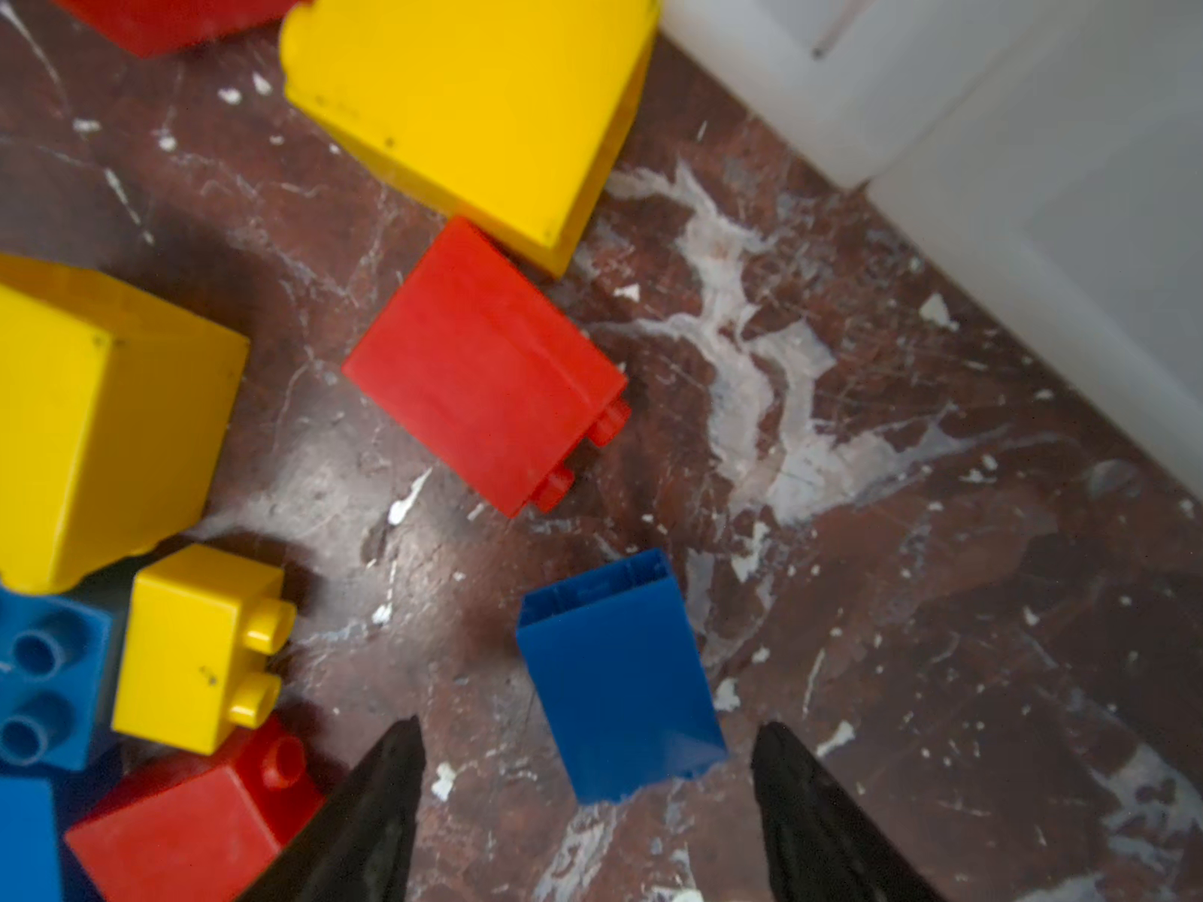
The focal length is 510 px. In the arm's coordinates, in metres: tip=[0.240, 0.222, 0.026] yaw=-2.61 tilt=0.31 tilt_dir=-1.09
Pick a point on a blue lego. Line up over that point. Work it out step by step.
Blue lego: at (620, 678)
Going straight down, the gripper lands at: (587, 729)
Error right in the picture ≈ 0.007 m
Error up in the picture ≈ 0.010 m
Picture right, in the arm's axes = (cos(yaw), sin(yaw)) = (cos(-2.61), sin(-2.61)) = (-0.862, -0.507)
Picture up, in the arm's axes = (-sin(yaw), cos(yaw)) = (0.507, -0.862)
Move = error right * picture right + error up * picture up = 0.007 * (-0.862, -0.507) + 0.010 * (0.507, -0.862) = (-0.001, -0.012) m
New position = tip + move = (0.240, 0.222) + (-0.001, -0.012) = (0.239, 0.210) m
Length of the move = sqrt((-0.001)^2 + (-0.012)^2) = 0.012 m
Already lined up (within 0.02 m)? 0.012 < 0.02, so yes
